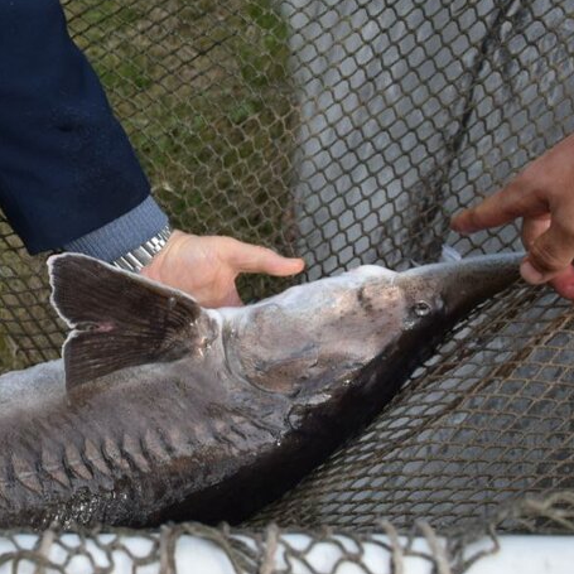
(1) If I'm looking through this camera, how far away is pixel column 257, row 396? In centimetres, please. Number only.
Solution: 110.0
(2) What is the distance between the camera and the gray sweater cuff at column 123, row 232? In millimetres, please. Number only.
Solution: 1124
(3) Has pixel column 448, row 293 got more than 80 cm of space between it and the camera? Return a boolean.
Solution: true
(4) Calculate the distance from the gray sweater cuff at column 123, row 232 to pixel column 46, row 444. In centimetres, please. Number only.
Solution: 19.9
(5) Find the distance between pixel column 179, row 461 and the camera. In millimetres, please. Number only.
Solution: 1060
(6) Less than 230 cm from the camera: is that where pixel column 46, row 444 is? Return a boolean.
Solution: true
